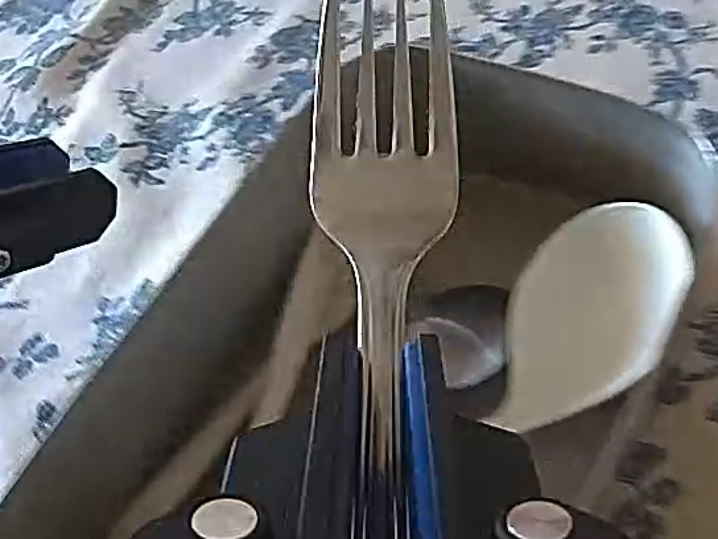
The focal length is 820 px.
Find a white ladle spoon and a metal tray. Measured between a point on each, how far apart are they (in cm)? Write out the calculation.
White ladle spoon: pixel (598, 299), depth ≈ 21.7 cm
Metal tray: pixel (548, 149), depth ≈ 24.5 cm
Gap across the image ≈ 4.3 cm
Depth gap = 24.5 − 21.7 = 2.8 cm
Distance = √(gap across the image² + depth gap²) = √(4.3² + 2.8²) = 5.1 cm
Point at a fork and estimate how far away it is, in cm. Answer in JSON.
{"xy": [386, 209], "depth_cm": 14.5}
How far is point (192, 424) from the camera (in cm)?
23.0
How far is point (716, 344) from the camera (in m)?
0.22
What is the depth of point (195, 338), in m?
0.22
